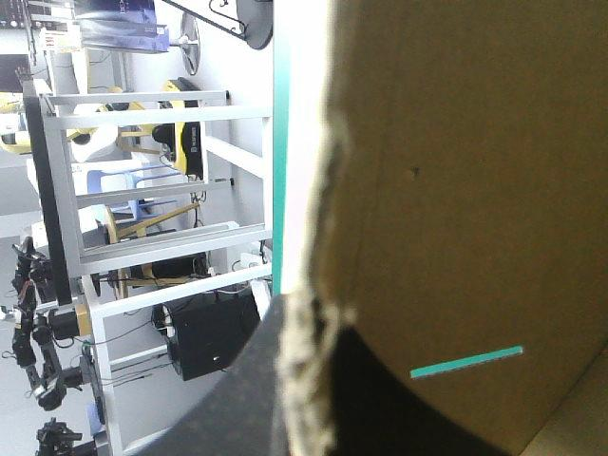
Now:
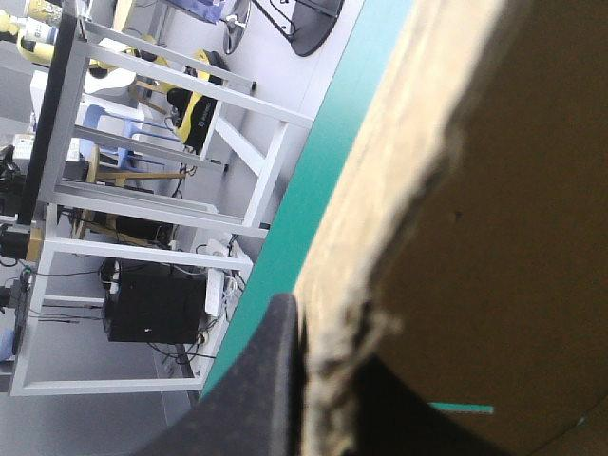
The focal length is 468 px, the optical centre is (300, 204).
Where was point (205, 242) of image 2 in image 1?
[238, 258]
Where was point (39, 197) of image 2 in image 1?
[69, 274]
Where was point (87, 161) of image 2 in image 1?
[105, 225]
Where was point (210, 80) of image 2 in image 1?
[186, 105]
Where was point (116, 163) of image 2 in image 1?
[132, 216]
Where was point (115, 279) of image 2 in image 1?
[169, 323]
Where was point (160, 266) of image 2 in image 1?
[204, 296]
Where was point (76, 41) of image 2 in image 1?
[46, 118]
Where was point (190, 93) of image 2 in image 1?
[172, 125]
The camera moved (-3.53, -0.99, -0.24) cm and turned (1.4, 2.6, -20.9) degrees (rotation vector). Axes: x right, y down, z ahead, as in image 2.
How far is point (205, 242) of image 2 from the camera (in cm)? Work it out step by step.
Match in image 1: (238, 258)
Lens distortion: small
Corrected for the turn = (238, 258) rotated by (-1.4, -2.6, 20.9) degrees = (199, 240)
Disparity in x = 199 − 205 = -6 px, too small to triangulate
Estimated depth ≈ 270.2 cm
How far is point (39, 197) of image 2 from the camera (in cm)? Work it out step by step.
Match in image 1: (69, 274)
Lens distortion: small
Corrected for the turn = (69, 274) rotated by (-1.4, -2.6, 20.9) degrees = (30, 194)
Disparity in x = 30 − 39 = -9 px, too small to triangulate
Estimated depth ≈ 179.7 cm
